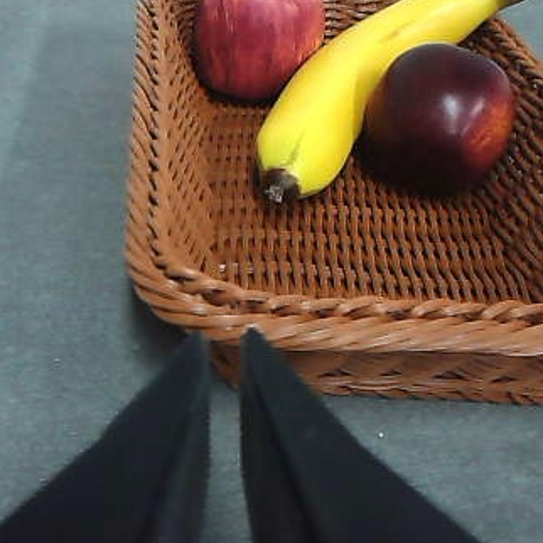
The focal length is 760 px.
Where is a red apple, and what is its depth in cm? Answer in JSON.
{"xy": [258, 26], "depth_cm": 37.9}
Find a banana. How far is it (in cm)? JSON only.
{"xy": [311, 127], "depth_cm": 32.9}
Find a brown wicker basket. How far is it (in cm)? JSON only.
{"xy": [528, 285], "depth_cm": 31.1}
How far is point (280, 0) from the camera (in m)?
0.380
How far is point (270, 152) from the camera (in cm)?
32.0
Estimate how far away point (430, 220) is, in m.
0.345
